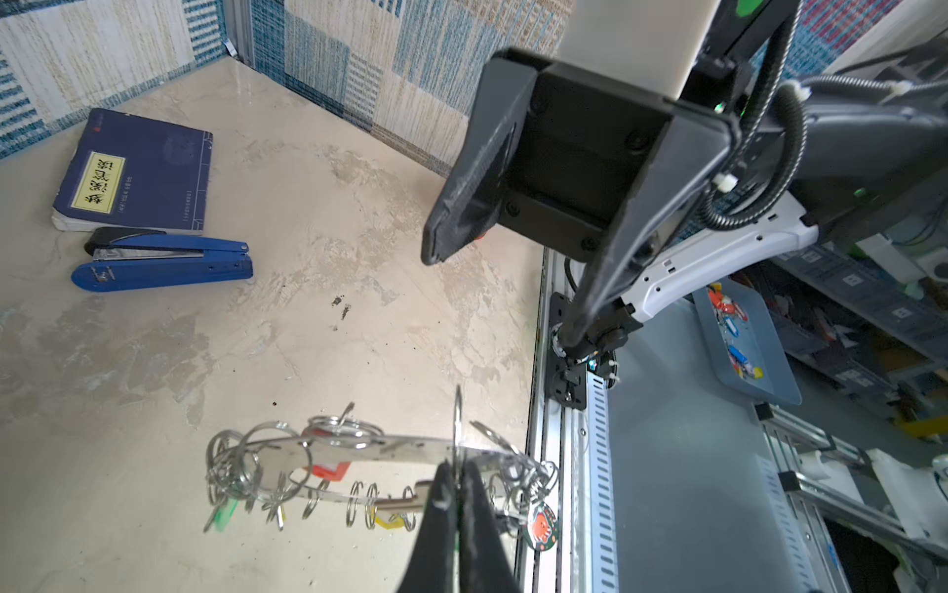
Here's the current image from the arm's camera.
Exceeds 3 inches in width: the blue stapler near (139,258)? No.
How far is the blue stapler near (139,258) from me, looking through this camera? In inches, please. 14.3 inches.
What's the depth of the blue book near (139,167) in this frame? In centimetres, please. 43.2 centimetres.
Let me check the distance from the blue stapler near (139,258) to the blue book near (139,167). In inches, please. 5.9 inches.
